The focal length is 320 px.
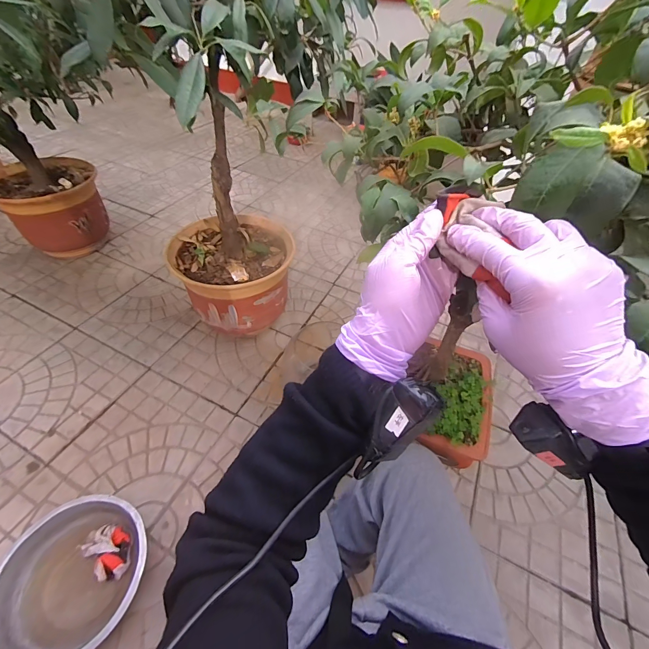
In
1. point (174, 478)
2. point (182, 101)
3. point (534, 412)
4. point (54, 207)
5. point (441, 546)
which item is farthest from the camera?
point (54, 207)

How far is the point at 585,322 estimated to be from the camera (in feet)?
0.652

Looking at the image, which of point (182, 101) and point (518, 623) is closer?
point (182, 101)

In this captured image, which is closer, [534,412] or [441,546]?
[534,412]

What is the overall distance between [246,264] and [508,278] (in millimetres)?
1114

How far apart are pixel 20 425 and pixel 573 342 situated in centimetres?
171.9

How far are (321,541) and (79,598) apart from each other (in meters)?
0.912

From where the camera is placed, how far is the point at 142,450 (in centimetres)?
113.2

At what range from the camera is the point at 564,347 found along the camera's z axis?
0.665 feet

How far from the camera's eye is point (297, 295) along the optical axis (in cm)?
161.4

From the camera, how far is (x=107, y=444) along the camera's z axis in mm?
1146

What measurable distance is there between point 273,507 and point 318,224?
2.018 metres

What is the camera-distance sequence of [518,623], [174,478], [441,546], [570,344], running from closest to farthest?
[570,344] → [441,546] → [518,623] → [174,478]

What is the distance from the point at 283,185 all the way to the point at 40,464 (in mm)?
2094

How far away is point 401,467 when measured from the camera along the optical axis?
64.1cm

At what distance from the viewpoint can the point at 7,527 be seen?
1.034 meters

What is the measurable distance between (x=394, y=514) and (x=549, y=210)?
57.5cm

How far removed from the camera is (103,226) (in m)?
1.811

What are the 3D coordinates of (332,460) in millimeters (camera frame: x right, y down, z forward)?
(7, 112, 267)

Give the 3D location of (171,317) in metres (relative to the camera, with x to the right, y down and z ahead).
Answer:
(-0.710, -0.030, 1.505)

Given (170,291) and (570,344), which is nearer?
(570,344)

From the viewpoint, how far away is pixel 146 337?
142.8cm

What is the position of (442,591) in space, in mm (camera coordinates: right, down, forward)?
(186, 421, 513)
